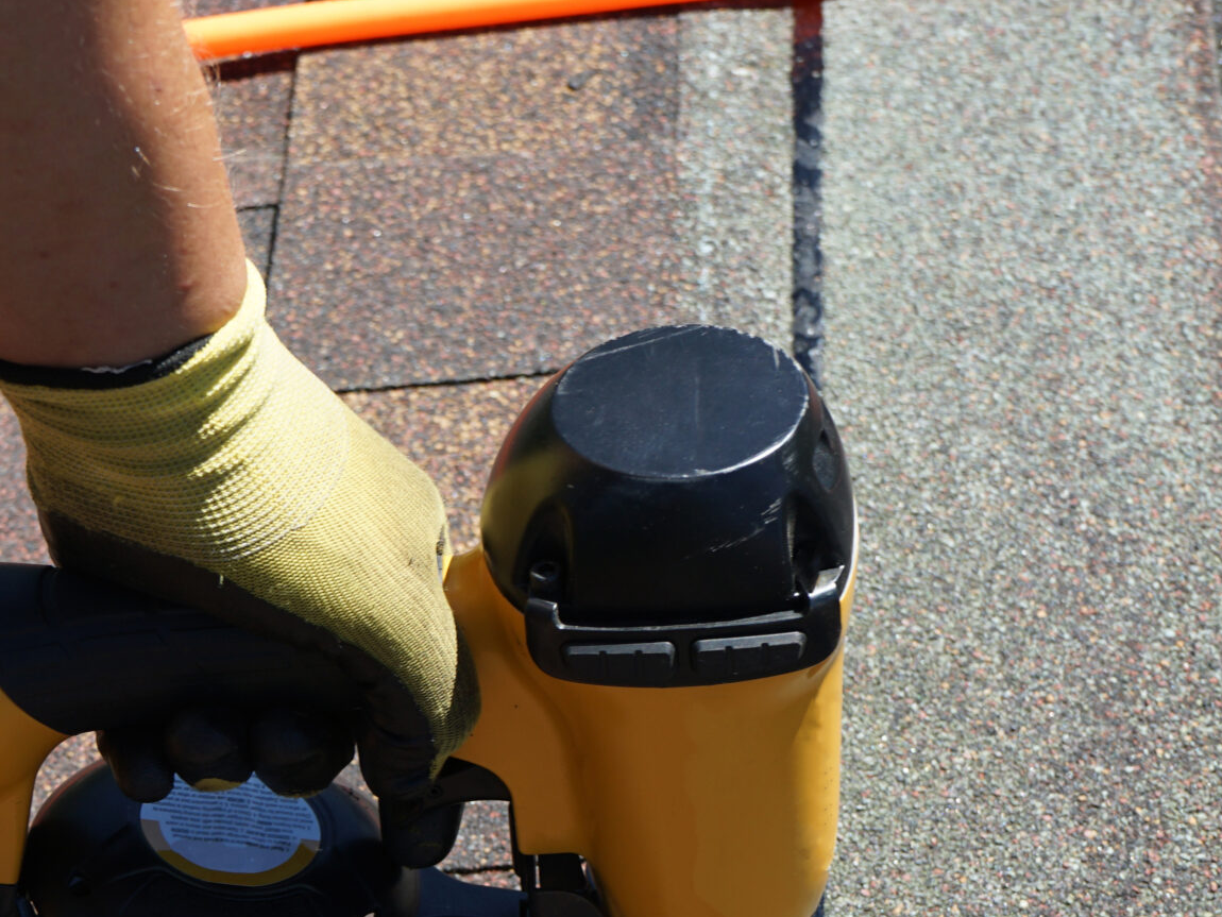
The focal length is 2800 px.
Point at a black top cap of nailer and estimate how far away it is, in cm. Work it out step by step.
Position in the image: (674, 514)
Edge pixels: (497, 582), (843, 446)
Size in the image = sqrt((843 - 497)^2 + (582 - 446)^2) = 372 px
Actual size ≈ 9.9 cm
Distance from the camera = focal length * actual size / size in the image = 2800 * 9.9 / 372 = 74.5 cm
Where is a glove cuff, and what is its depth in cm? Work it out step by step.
Position in the image: (187, 443)
Edge pixels: (27, 452), (351, 438)
Size in the image = sqrt((351 - 27)^2 + (452 - 438)^2) = 324 px
Actual size ≈ 8.5 cm
Distance from the camera = focal length * actual size / size in the image = 2800 * 8.5 / 324 = 73.5 cm
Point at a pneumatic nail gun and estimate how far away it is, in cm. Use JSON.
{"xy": [326, 889], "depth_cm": 86.1}
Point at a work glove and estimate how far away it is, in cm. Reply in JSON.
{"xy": [255, 547], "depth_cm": 73.9}
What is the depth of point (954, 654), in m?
1.036
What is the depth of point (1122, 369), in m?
1.117
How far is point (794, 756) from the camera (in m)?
0.780
